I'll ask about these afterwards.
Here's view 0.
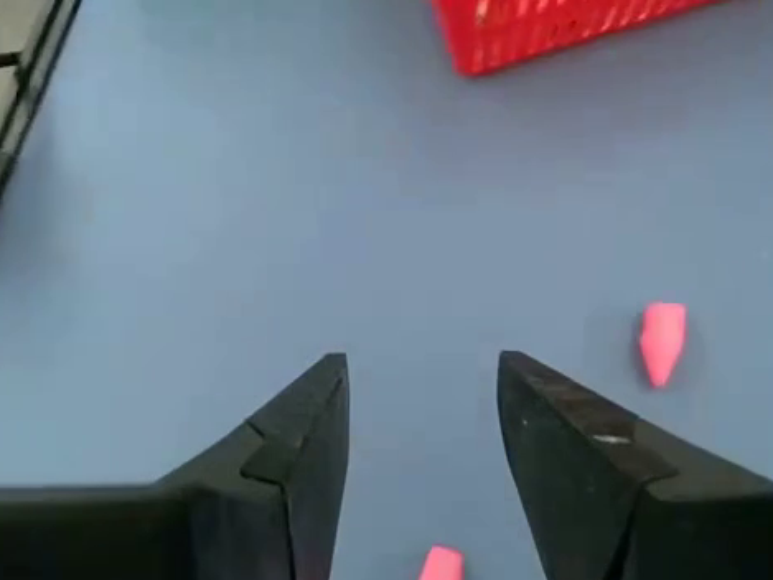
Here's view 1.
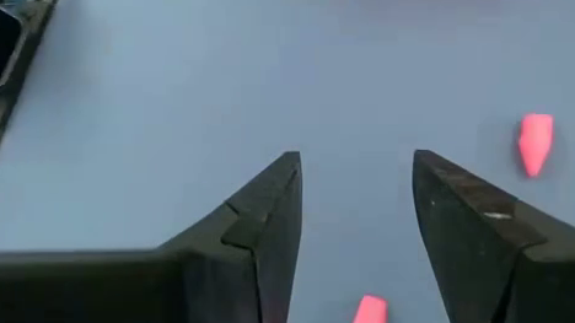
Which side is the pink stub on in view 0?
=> right
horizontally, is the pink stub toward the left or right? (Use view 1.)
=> right
